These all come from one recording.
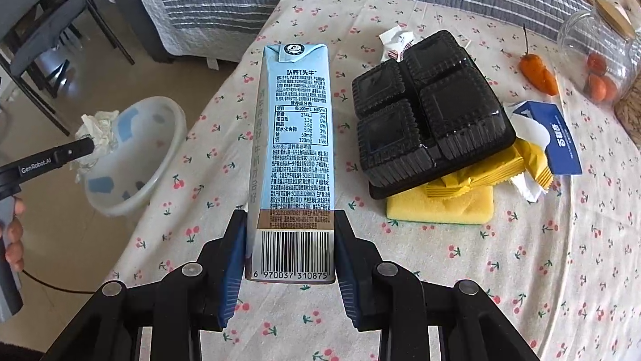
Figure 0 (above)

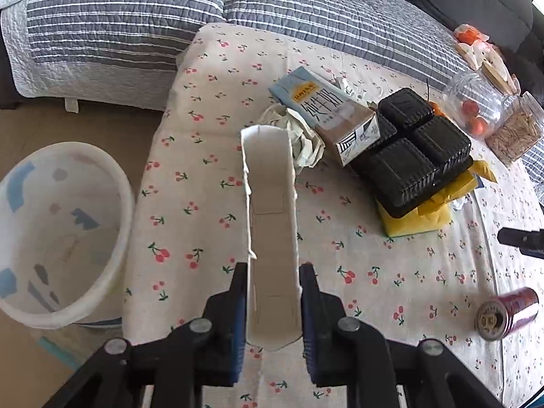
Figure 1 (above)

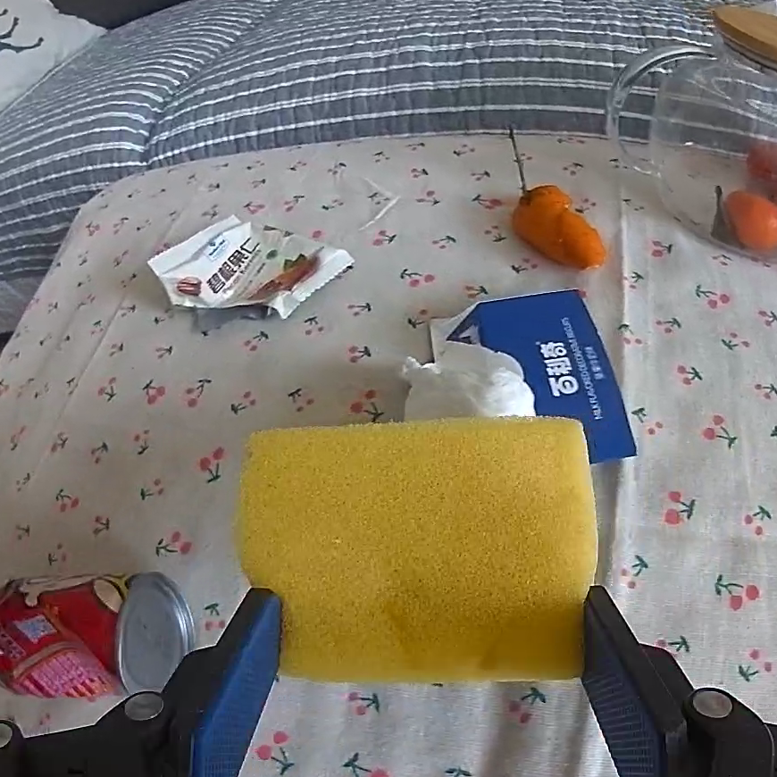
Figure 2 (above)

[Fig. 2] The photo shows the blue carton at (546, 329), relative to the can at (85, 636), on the right.
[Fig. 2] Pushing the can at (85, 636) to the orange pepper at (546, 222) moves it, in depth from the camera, farther
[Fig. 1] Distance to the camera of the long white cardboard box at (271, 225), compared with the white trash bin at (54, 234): closer.
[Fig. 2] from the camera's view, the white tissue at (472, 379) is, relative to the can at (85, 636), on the right.
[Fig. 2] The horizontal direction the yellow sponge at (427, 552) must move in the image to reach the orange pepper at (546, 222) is right.
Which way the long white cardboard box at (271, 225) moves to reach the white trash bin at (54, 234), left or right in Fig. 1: left.
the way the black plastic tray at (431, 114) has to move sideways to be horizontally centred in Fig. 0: left.
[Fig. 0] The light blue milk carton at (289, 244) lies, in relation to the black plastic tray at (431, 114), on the left side of it in the image.
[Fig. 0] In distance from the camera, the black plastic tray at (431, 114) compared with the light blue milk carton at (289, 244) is farther.
